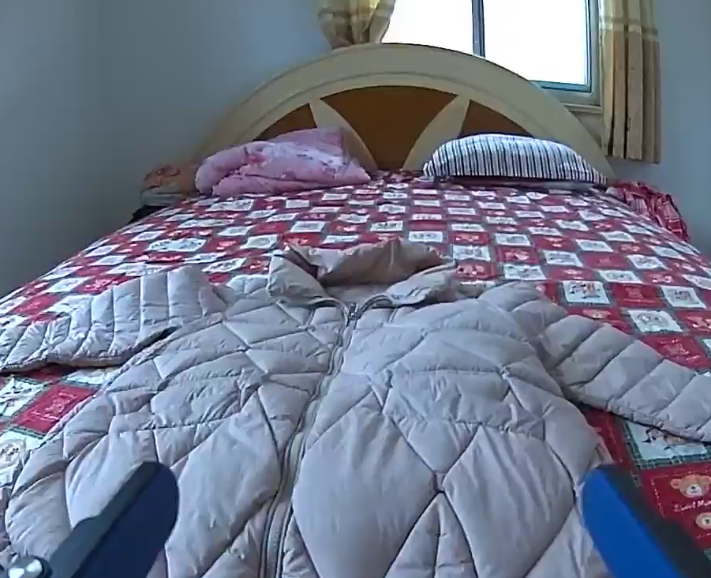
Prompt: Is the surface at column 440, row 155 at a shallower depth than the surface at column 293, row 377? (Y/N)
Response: N

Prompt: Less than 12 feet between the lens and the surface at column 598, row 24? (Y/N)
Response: Y

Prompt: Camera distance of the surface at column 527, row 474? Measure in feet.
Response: Maybe 1.0 feet.

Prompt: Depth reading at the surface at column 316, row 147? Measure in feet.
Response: It's roughly 5.7 feet from the lens.

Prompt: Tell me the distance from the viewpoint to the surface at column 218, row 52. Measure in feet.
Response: 6.4 feet, roughly.

